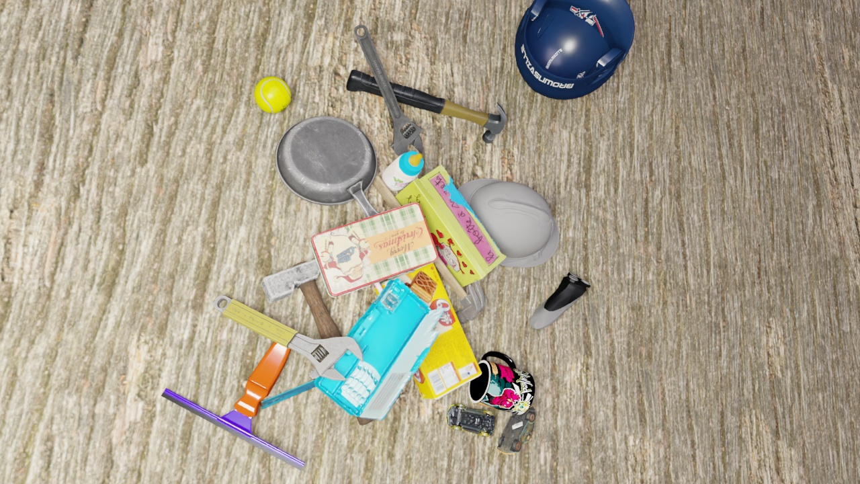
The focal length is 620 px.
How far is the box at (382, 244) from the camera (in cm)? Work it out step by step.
Edges: (319, 267), (429, 230)
Real span ≈ 20.2 cm
Apparent span = √((429 - 319)² + (267 - 230)²) = 116 px
Distance = focal length × real span / apparent span = 620 × 20.2 / 116 = 108.0 cm
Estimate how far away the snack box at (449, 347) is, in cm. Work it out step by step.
Edges: (405, 274), (454, 390)
Real span ≈ 23.3 cm
Apparent span = √((454 - 405)² + (390 - 274)²) = 126 px
Distance = focal length × real span / apparent span = 620 × 23.3 / 126 = 114.7 cm
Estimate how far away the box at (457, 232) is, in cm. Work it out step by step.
Edges: (416, 178), (487, 275)
Real span ≈ 22.8 cm
Apparent span = √((487 - 416)² + (275 - 178)²) = 120 px
Distance = focal length × real span / apparent span = 620 × 22.8 / 120 = 117.8 cm
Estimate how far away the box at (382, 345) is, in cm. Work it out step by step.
Edges: (420, 298), (342, 409)
Real span ≈ 22.0 cm
Apparent span = √((420 - 342)² + (409 - 298)²) = 136 px
Distance = focal length × real span / apparent span = 620 × 22.0 / 136 = 100.3 cm
